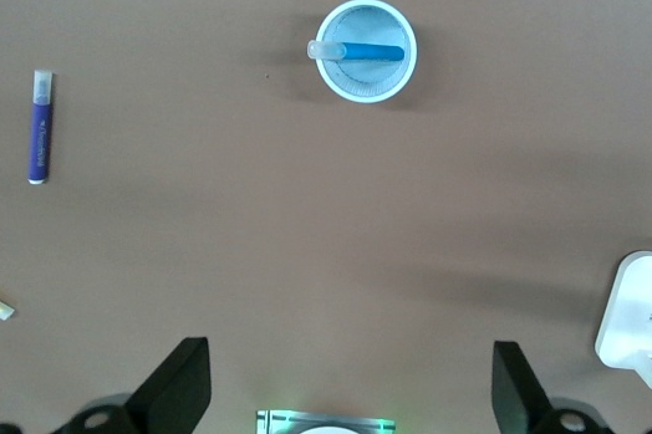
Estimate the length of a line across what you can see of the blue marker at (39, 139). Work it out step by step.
True size: about 12.8 cm
Endpoints: (37, 183), (43, 72)
Size in the image = sqrt((43 - 37)^2 + (183 - 72)^2) = 111 px
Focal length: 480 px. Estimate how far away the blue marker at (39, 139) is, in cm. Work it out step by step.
Depth = focal length * true size / size in the image = 480 * 12.8 / 111 = 55.4 cm
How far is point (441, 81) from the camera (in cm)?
53.0
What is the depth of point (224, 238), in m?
0.58
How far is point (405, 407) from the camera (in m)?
0.67
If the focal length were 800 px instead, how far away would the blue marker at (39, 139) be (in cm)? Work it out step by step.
Depth = focal length * true size / size in the image = 800 * 12.8 / 111 = 92.3 cm
